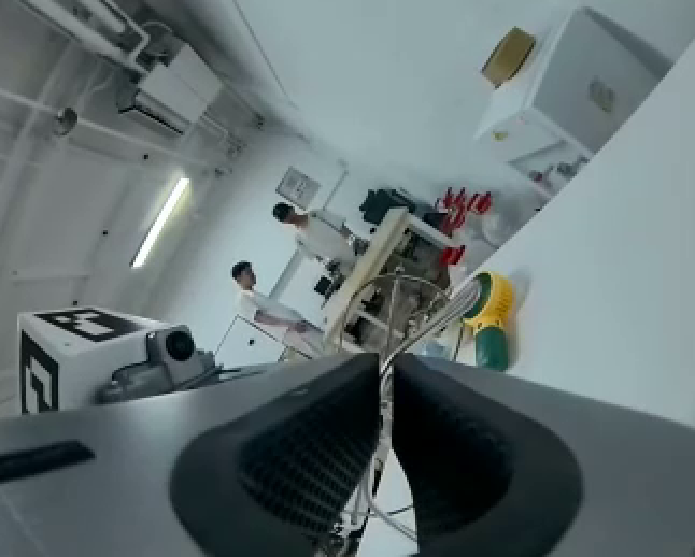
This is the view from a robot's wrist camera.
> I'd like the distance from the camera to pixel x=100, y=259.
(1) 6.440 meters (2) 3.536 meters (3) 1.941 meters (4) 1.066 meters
(2)
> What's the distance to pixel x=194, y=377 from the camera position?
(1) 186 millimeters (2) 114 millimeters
(1)
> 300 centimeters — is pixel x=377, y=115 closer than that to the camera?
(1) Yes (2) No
(1)
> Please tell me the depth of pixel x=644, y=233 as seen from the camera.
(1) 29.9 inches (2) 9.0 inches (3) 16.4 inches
(2)
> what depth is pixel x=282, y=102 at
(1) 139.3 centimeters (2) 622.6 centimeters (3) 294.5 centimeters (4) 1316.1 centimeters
(3)
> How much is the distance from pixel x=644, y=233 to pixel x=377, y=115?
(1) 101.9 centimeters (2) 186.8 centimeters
(2)
